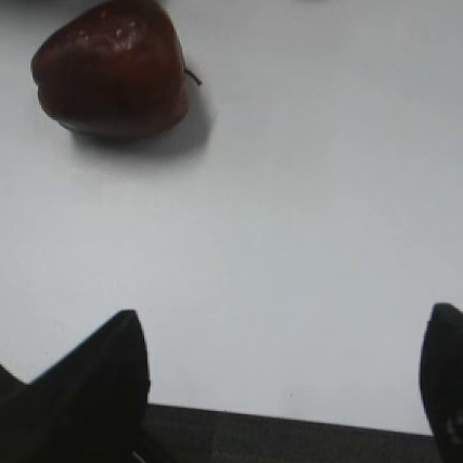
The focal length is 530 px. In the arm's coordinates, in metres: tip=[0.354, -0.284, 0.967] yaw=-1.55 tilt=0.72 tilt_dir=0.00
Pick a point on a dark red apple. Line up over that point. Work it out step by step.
Dark red apple: pixel (114, 71)
Spot straight below the gripper: (277, 381)
Gap right in the image ≈ -0.082 m
Gap up in the image ≈ 0.148 m
Image right, in the arm's axes = (cos(yaw), sin(yaw)) = (cos(-1.55), sin(-1.55)) = (0.021, -1.000)
Image up, in the arm's axes = (-sin(yaw), cos(yaw)) = (1.000, 0.021)
Move = gap right * image right + gap up * image up = -0.082 * (0.021, -1.000) + 0.148 * (1.000, 0.021) = (0.146, 0.085) m
New position = tip + move = (0.354, -0.284) + (0.146, 0.085) = (0.500, -0.199) m
Length of the move = sqrt(0.146^2 + 0.085^2) = 0.169 m
Lined up before the move (within 0.02 m)? 0.169 >= 0.02, so no
